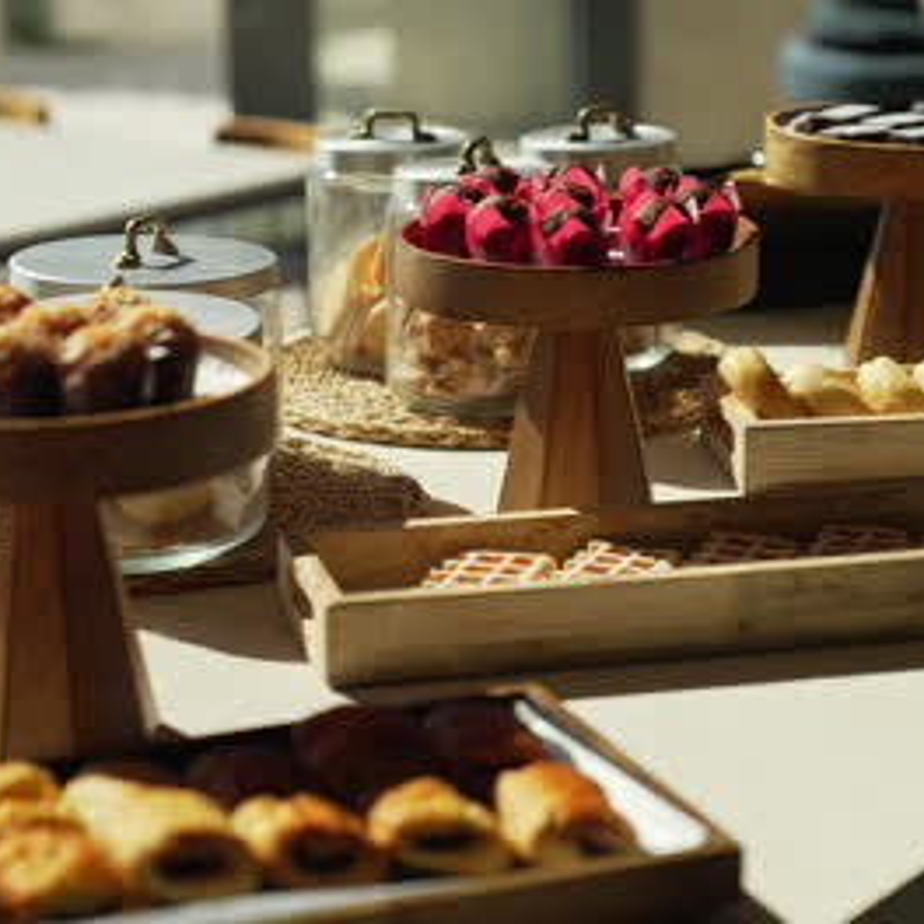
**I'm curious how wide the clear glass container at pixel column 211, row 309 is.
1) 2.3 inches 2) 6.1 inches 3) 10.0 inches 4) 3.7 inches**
2) 6.1 inches

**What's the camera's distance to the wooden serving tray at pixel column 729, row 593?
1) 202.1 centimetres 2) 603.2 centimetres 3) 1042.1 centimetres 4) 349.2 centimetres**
1) 202.1 centimetres

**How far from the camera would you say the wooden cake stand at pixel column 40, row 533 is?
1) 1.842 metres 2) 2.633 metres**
1) 1.842 metres

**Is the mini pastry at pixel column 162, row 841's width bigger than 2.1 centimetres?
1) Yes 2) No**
1) Yes

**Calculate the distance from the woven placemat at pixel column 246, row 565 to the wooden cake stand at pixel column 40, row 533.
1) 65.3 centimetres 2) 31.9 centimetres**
2) 31.9 centimetres

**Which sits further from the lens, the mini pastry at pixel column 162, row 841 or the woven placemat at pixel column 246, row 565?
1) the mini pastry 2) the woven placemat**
2) the woven placemat

